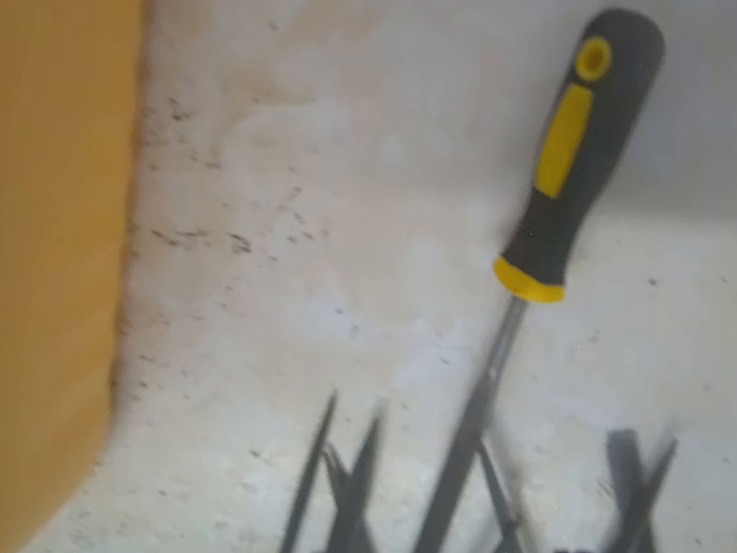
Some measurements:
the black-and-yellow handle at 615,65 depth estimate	135 mm
